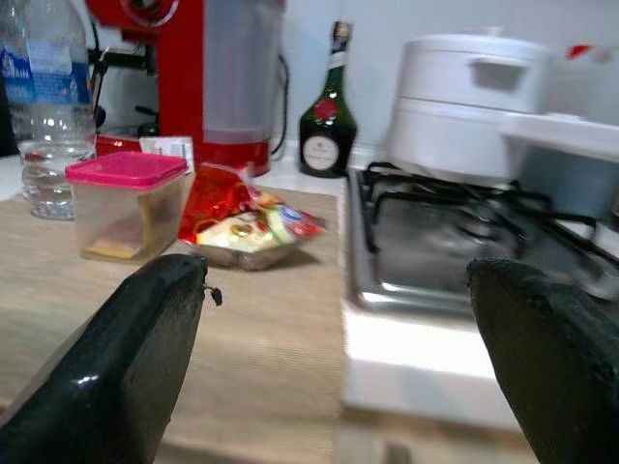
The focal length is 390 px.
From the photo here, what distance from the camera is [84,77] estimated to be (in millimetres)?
329

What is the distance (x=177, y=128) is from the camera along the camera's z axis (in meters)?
0.531

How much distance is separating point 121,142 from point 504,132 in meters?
0.502

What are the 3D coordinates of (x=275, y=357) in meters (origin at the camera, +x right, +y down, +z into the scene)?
(-0.018, 0.071, 0.214)

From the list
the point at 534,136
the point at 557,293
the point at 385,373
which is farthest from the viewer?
the point at 534,136

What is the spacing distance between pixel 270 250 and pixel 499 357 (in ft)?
0.686

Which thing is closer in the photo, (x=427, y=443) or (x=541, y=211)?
(x=427, y=443)

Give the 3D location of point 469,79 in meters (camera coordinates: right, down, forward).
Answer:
(0.190, -0.175, 0.457)

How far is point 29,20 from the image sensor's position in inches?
11.58

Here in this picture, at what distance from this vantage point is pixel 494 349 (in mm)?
89

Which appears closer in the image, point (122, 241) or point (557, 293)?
point (557, 293)

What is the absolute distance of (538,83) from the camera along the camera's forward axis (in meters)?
0.461

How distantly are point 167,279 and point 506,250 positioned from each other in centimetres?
35.2

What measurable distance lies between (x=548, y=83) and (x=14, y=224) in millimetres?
591

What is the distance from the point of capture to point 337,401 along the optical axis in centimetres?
21.8

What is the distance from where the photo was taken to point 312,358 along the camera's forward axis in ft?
0.705

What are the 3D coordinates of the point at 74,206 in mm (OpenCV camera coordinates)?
(-164, -15, 273)

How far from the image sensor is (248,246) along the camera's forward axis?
0.918ft

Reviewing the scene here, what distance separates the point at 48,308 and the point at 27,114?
0.181 m

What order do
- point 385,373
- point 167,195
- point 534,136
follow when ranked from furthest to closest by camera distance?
1. point 534,136
2. point 167,195
3. point 385,373

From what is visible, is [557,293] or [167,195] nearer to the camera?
[557,293]

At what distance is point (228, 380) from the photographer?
21.7 centimetres

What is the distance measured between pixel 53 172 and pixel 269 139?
1.106ft
